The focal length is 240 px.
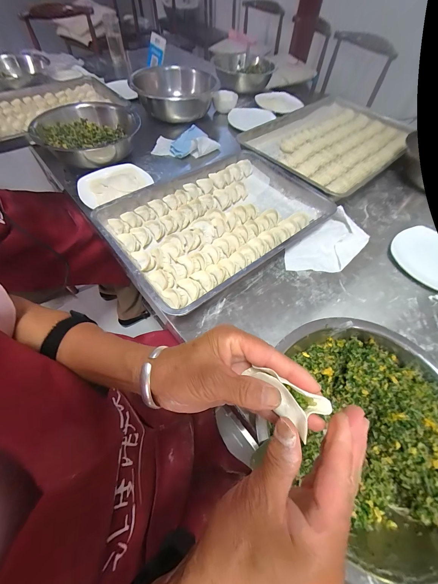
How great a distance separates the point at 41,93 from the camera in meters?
0.937

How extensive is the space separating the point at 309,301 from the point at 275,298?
70 mm

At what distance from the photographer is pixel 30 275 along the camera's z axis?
0.605 metres

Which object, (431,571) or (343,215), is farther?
(343,215)

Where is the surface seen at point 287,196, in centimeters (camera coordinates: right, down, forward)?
(19.4, -27.1, 67.5)

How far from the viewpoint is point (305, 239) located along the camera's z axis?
568 millimetres

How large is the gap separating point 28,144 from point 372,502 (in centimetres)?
119.4

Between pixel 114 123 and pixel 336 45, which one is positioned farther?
pixel 336 45

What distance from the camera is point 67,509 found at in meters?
0.167

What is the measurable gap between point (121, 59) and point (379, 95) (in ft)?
5.433

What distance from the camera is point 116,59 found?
1281 mm

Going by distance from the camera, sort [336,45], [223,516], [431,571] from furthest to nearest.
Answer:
[336,45]
[431,571]
[223,516]

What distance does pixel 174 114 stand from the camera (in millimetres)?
834

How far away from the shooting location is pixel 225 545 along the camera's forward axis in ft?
0.474

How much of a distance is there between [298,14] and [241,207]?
1954 millimetres

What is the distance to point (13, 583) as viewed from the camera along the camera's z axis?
0.133m

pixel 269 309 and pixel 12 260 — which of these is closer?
pixel 269 309

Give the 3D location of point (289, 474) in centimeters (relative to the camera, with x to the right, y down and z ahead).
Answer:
(4.7, 12.2, 15.9)

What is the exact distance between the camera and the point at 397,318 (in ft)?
1.565

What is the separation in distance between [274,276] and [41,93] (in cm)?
118.6

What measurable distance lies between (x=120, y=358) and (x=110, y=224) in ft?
1.456

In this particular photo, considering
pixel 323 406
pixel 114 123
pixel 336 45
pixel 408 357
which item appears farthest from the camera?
pixel 336 45

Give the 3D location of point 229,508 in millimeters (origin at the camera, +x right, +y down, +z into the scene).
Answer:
(7, 142, 157)
